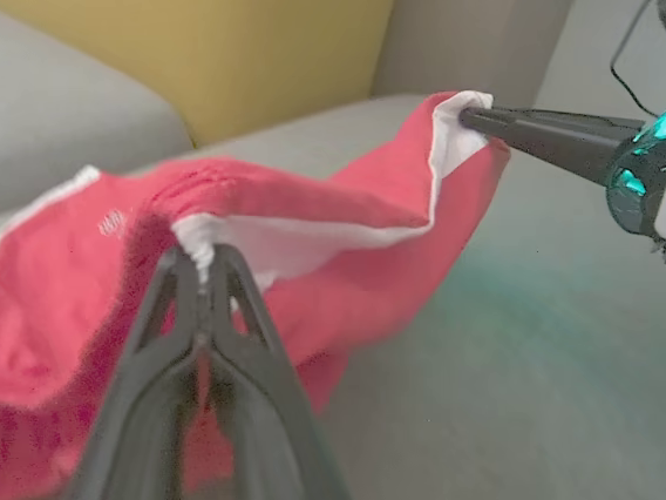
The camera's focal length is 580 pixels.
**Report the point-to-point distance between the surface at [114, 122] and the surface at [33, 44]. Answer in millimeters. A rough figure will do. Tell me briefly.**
Estimated: 247 millimetres.

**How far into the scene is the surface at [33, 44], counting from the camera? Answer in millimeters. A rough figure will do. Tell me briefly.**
It's about 695 millimetres away.

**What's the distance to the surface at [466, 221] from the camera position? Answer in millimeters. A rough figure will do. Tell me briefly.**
The camera is 289 millimetres from the surface at [466, 221].

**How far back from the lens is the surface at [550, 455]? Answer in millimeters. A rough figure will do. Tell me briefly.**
I'd estimate 303 millimetres.

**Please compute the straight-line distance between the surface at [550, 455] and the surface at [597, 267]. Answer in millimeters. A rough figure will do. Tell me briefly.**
That's roughly 191 millimetres.

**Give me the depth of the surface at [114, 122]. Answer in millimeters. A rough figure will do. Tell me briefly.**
Its depth is about 586 millimetres.

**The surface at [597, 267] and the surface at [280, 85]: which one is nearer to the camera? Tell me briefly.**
the surface at [597, 267]

